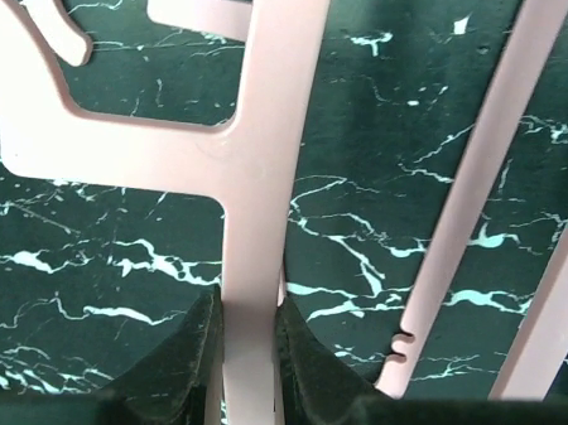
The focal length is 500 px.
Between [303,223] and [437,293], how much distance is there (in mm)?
77

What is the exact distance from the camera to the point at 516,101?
0.681ft

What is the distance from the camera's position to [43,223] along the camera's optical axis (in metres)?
0.294

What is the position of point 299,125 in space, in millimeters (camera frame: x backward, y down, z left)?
(-110, -19, -3)

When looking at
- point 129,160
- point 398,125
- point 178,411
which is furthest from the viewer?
point 398,125

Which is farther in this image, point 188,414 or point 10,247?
point 10,247

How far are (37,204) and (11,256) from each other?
0.051 metres

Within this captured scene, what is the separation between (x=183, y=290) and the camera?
293mm

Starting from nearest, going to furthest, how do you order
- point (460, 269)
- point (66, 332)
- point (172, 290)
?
point (460, 269) → point (172, 290) → point (66, 332)

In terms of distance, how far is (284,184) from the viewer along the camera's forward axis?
115 millimetres

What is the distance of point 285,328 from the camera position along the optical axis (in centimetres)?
11.1

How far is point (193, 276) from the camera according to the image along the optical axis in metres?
0.286

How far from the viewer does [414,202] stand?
9.39 inches

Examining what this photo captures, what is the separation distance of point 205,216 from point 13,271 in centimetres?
15.2

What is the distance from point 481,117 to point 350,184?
0.209 ft

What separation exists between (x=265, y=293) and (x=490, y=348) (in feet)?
0.613

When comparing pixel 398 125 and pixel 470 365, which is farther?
pixel 470 365

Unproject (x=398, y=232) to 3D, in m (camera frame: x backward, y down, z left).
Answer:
(-0.247, 0.010, -0.056)

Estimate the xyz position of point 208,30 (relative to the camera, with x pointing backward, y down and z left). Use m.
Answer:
(-0.219, -0.079, 0.033)

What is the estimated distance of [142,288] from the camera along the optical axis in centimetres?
29.9

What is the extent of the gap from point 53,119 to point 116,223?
18.6 cm

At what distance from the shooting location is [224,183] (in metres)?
0.114

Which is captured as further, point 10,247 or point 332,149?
point 10,247
